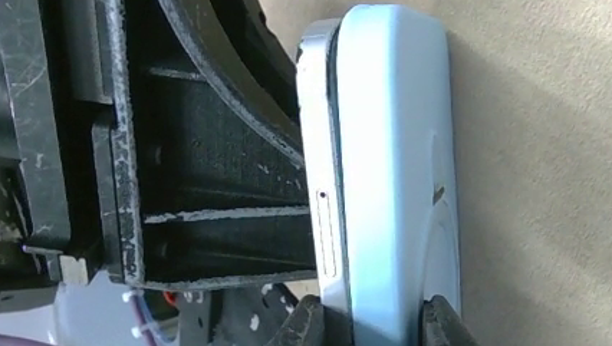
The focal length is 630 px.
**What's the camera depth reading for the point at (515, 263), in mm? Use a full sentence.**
From where the picture was taken, the point at (515, 263) is about 175 millimetres away.

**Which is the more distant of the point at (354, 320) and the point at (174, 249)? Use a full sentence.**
Seen from the camera, of the point at (354, 320) and the point at (174, 249) the further one is the point at (174, 249).

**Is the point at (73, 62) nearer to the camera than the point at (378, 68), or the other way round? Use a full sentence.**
In this photo, of the point at (378, 68) and the point at (73, 62), the one closer to the camera is the point at (378, 68).

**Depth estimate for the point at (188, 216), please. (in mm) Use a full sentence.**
Looking through the camera, the point at (188, 216) is about 172 millimetres away.

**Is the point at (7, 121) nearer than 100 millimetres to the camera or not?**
Nope

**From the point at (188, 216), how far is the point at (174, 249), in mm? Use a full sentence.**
The direct distance between the point at (188, 216) and the point at (174, 249) works out to 14 millimetres.

